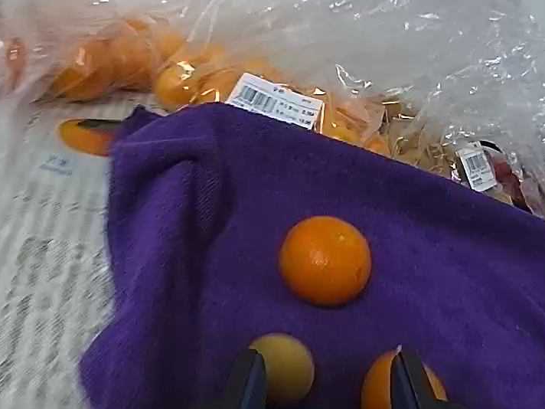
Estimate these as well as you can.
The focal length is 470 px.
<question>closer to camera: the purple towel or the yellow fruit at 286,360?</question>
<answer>yellow fruit</answer>
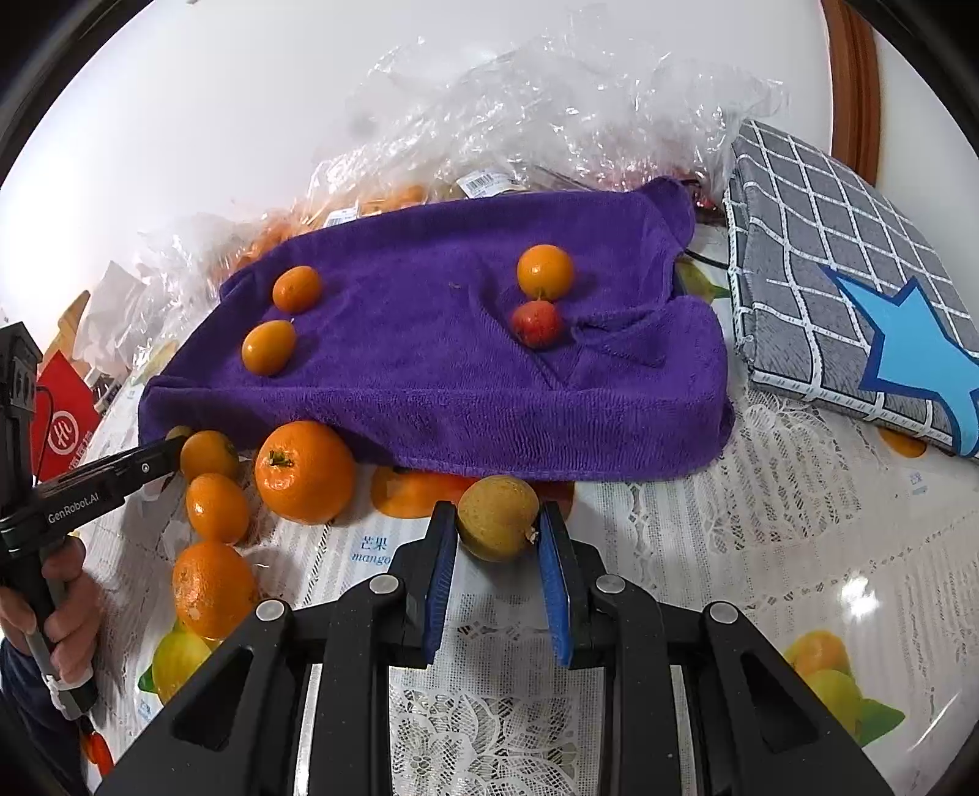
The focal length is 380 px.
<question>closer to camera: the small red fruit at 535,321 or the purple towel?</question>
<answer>small red fruit</answer>
